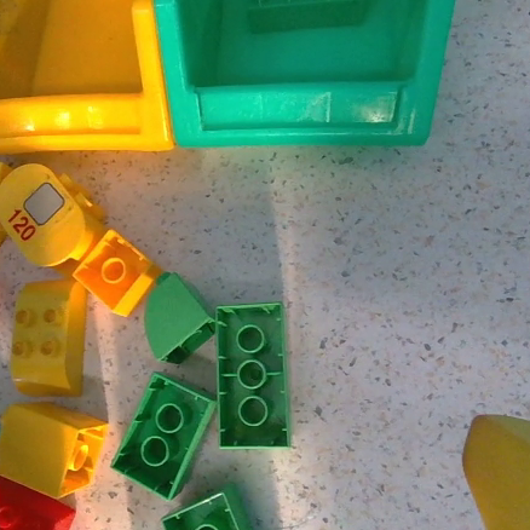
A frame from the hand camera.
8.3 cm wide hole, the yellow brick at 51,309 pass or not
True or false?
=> True.
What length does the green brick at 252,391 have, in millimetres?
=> 64 mm.
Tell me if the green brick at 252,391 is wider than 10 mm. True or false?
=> True.
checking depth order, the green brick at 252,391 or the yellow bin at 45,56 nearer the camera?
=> The green brick.
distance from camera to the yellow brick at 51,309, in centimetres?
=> 24.3 cm.
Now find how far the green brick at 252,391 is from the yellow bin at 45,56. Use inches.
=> 9.7 in.
